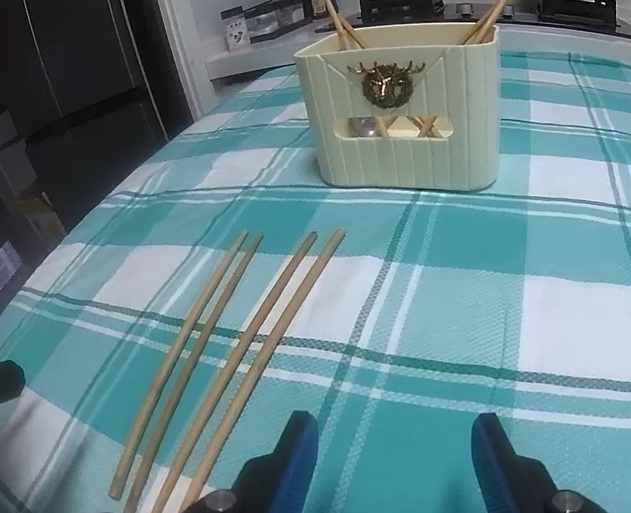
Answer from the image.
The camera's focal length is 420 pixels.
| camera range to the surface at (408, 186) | 341 millimetres |
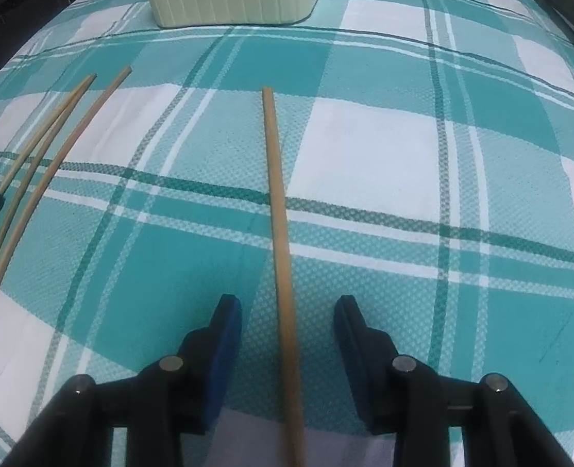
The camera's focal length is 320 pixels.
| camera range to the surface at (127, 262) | 140 millimetres |
